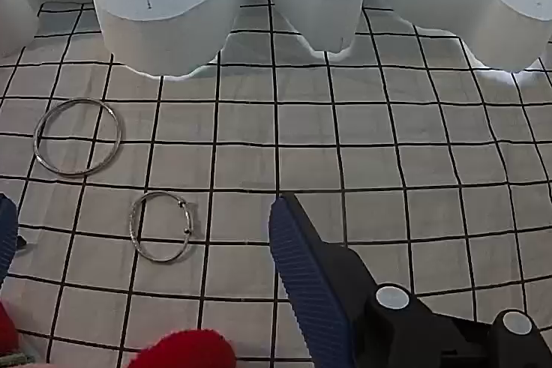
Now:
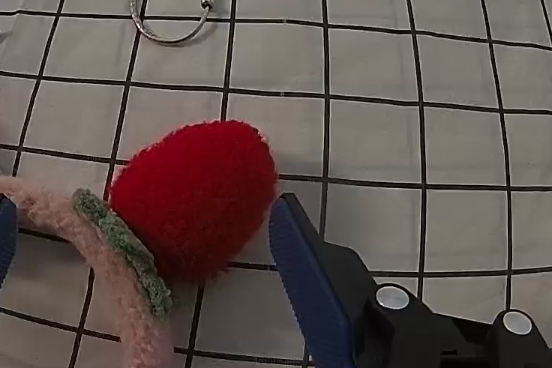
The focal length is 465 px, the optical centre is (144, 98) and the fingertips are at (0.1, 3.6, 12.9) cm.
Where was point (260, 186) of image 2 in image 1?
out of view
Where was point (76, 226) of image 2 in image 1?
out of view
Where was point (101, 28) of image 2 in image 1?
[108, 246]
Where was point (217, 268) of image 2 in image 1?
out of view
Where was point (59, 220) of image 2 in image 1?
out of view
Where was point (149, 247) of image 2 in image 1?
out of view
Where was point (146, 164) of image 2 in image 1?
[148, 361]
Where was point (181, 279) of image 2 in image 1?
out of view
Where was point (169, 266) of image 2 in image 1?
out of view
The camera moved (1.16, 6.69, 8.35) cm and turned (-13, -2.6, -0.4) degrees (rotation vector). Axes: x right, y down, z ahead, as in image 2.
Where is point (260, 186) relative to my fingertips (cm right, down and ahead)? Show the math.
Same point in image 1: out of view, so can't triangulate
Depth by eye ≈ 16.3 cm
Right of the camera ≈ 4.2 cm
Down from the camera ≈ 3.2 cm
Offset = (right, down, depth) - fingertips = (4.2, 3.2, 16.3) - (0.1, 3.6, 12.9) = (4.1, -0.4, 3.4) cm
Is that point where the fingertips would close? no
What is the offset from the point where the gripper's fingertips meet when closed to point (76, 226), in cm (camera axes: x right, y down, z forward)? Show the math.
Same point in image 1: out of view, so can't triangulate
Depth by eye ≈ 16.6 cm
Right of the camera ≈ -2.5 cm
Down from the camera ≈ 4.8 cm
Offset = (right, down, depth) - fingertips = (-2.5, 4.8, 16.6) - (0.1, 3.6, 12.9) = (-2.6, 1.2, 3.7) cm
Is that point where the fingertips would close? no
